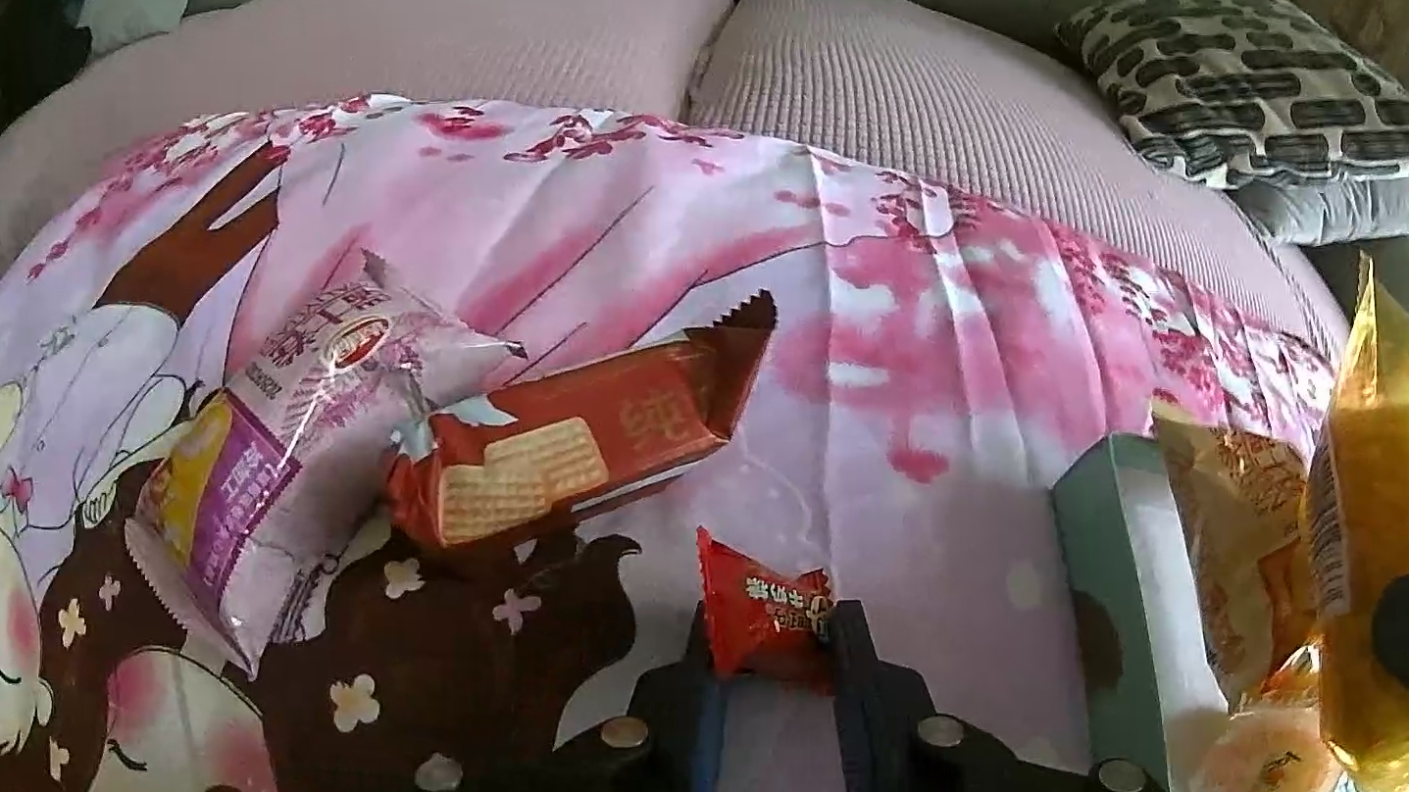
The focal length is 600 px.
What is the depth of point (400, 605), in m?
0.111
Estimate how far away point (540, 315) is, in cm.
16.1
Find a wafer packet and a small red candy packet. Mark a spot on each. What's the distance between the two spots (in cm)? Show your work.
Wafer packet: at (570, 454), depth ≈ 10.1 cm
Small red candy packet: at (768, 613), depth ≈ 10.9 cm
Offset in the image plane ≈ 4.5 cm
Depth offset = 10.9 − 10.1 = 0.8 cm
Straight-line distance = √(offset in the image plane² + depth offset²) = √(4.5² + 0.8²) = 4.6 cm
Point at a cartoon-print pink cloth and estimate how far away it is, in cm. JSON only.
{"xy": [599, 253], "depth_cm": 17.9}
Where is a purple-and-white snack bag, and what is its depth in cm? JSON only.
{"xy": [285, 439], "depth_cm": 9.0}
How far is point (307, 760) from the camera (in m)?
0.086
